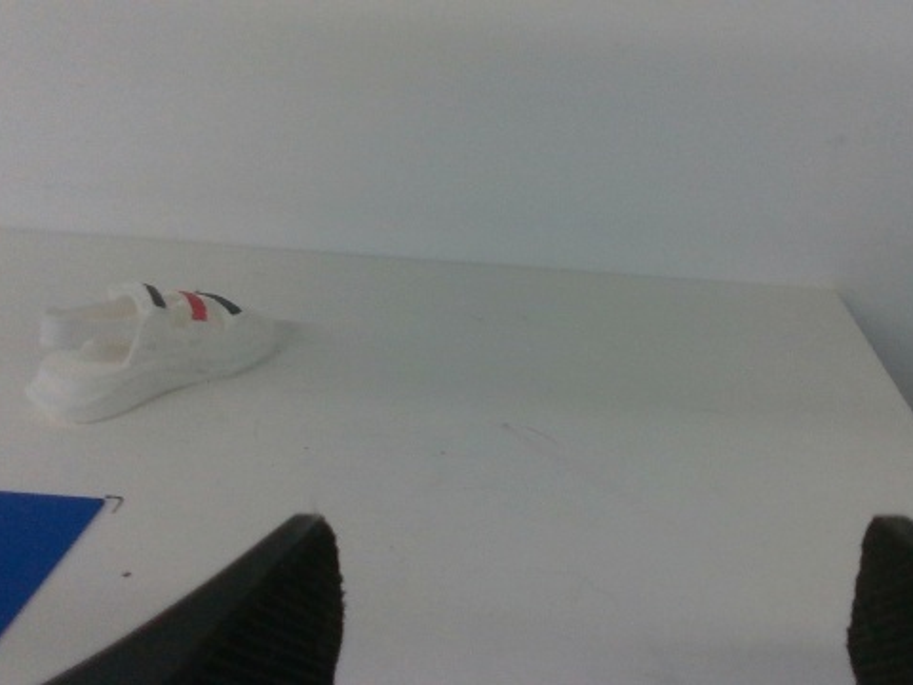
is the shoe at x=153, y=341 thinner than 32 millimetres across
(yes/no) No.
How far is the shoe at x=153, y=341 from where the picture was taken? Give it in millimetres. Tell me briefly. 463 millimetres from the camera.
